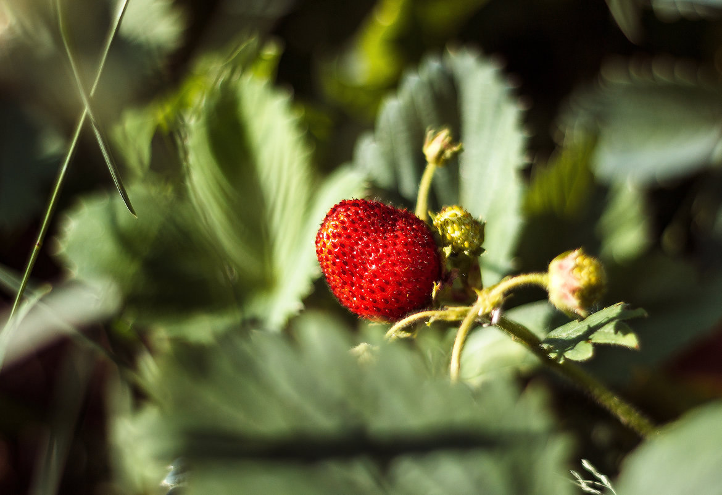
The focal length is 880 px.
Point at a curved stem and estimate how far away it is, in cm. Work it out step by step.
Location: (581, 379)
Opposite edges: (499, 320), (652, 433)
Size in pixels = √((652 − 499)² + (433 − 320)²) = 190 px
Physical size ≈ 2.5 cm
Depth = focal length × physical size / size in pixels = 880 × 2.5 / 190 = 11.6 cm
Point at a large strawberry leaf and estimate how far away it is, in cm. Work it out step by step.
Location: (215, 208)
Opposite edges: (139, 319), (288, 95)
Size in pixels = √((288 − 139)² + (319 − 95)²) = 269 px
Physical size ≈ 4.5 cm
Depth = focal length × physical size / size in pixels = 880 × 4.5 / 269 = 14.7 cm
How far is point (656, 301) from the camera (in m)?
0.154
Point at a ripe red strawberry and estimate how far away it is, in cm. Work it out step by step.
Location: (377, 259)
Opposite edges: (327, 214), (428, 303)
Size in pixels = √((428 − 327)² + (303 − 214)²) = 135 px
Physical size ≈ 1.8 cm
Depth = focal length × physical size / size in pixels = 880 × 1.8 / 135 = 11.7 cm
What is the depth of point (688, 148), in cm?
17.4
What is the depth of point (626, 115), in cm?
17.4
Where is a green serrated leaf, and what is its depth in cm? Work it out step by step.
Location: (260, 191)
Opposite edges: (232, 75), (287, 317)
Size in pixels = √((287 − 232)² + (317 − 75)²) = 248 px
Physical size ≈ 4.2 cm
Depth = focal length × physical size / size in pixels = 880 × 4.2 / 248 = 14.9 cm
